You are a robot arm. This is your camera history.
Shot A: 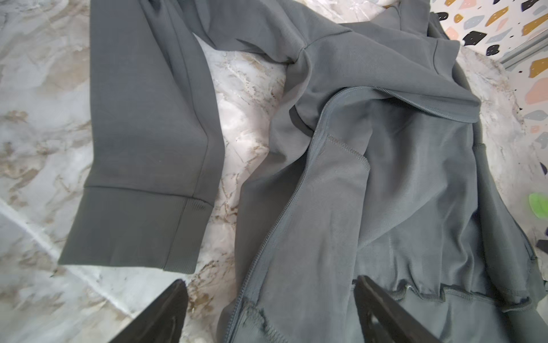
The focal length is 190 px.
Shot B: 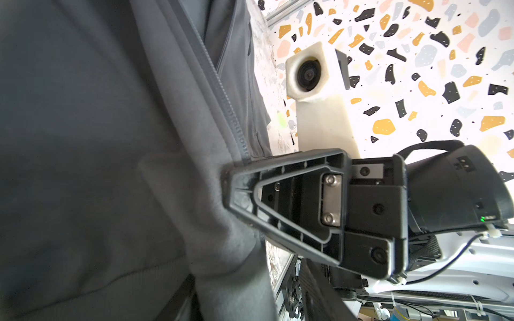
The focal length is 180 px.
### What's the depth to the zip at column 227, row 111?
approx. 0.085 m

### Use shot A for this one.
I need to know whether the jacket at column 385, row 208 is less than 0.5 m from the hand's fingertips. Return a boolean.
true

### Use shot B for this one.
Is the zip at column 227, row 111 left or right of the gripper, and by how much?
0.011 m left

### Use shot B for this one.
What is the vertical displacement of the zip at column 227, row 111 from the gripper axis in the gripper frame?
0.072 m up

